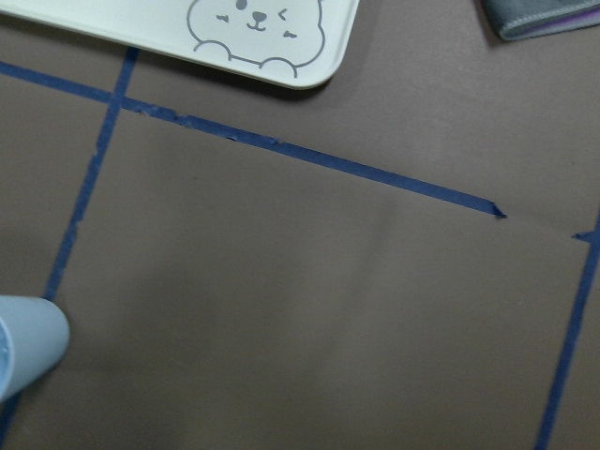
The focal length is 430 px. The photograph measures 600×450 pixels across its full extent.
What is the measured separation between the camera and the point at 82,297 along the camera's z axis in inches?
13.27

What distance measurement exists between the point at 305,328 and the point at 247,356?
0.162ft

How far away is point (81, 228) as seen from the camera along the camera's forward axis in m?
0.34

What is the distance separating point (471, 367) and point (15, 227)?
37.1 cm

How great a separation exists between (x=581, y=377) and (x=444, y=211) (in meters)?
0.16

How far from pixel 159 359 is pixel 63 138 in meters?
0.19

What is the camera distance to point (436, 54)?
1.140 ft

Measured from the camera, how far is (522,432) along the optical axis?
32.6cm

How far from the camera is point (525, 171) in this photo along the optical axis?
34.0cm

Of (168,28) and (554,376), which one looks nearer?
(554,376)

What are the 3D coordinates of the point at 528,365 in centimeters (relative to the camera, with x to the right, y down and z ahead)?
(17.3, 10.8, 32.9)

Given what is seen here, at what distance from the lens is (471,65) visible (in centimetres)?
34.7

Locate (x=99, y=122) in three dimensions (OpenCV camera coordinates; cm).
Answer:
(-16.1, -8.1, 34.7)

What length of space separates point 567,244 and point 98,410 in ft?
1.26

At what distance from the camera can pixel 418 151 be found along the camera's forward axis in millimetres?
342

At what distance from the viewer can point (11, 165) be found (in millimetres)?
345

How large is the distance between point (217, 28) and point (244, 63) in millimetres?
36

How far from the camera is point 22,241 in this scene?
341mm

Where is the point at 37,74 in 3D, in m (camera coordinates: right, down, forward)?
(-0.213, -0.121, 0.350)
